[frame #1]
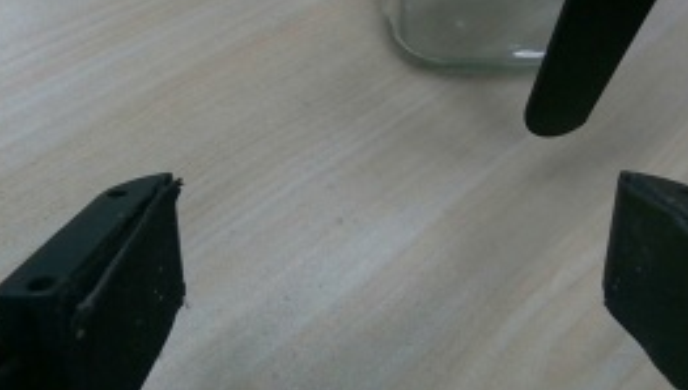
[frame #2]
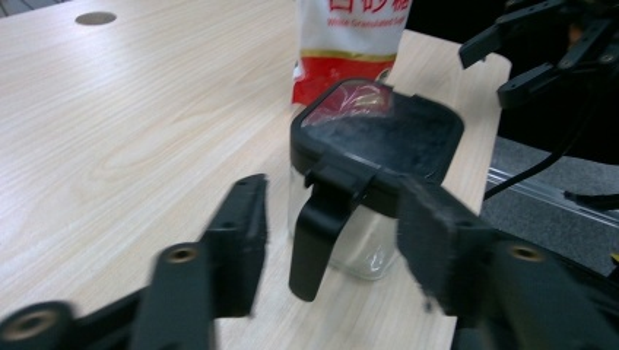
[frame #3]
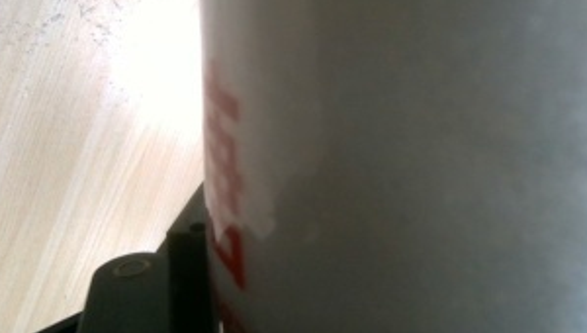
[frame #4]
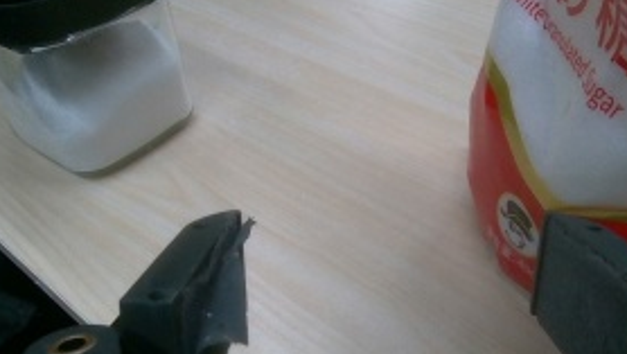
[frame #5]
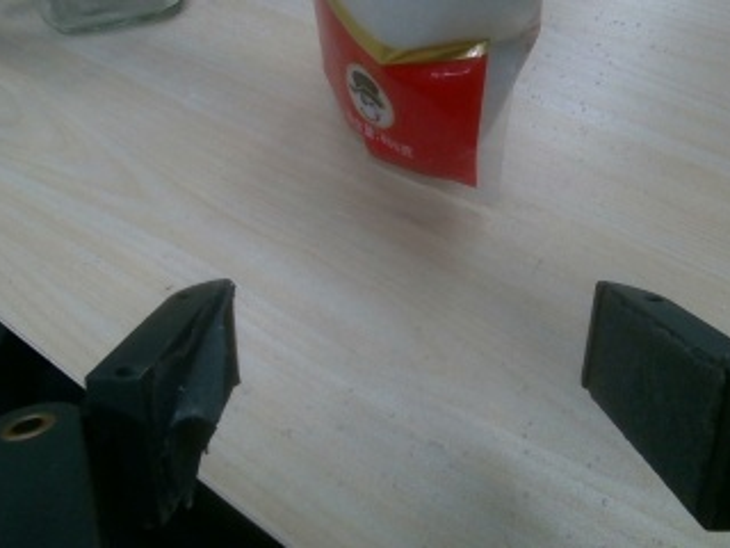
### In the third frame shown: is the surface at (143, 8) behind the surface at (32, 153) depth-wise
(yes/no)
yes

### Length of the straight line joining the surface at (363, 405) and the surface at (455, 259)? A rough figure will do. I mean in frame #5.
It's about 6cm.

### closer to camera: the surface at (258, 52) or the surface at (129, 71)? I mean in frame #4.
The surface at (129, 71), it seems.

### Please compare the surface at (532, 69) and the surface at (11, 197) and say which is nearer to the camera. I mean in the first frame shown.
It looks like the surface at (11, 197) is nearer.

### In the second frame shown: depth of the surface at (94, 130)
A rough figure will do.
Estimated at 26cm.

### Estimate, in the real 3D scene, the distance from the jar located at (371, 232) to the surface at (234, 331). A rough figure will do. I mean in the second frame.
Best guess: 9cm.

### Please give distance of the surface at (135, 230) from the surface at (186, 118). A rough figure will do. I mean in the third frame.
The distance is about 9cm.

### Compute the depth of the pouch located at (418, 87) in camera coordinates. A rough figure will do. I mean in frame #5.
The camera is 14cm from the pouch located at (418, 87).

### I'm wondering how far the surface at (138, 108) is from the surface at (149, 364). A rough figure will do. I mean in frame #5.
19cm

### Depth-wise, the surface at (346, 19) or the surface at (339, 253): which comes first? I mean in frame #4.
Pretty sure it's the surface at (339, 253).

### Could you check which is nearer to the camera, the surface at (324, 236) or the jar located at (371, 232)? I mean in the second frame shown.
Pretty sure it's the surface at (324, 236).

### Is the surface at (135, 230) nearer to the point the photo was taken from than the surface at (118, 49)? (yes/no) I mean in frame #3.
no

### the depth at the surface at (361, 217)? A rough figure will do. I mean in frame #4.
Estimated at 21cm.

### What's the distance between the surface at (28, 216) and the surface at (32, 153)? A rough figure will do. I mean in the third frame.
Around 3cm.

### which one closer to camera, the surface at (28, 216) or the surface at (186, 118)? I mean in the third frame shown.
The surface at (28, 216) sits closer.

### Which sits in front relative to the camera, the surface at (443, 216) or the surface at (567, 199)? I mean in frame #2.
The surface at (443, 216), I think.

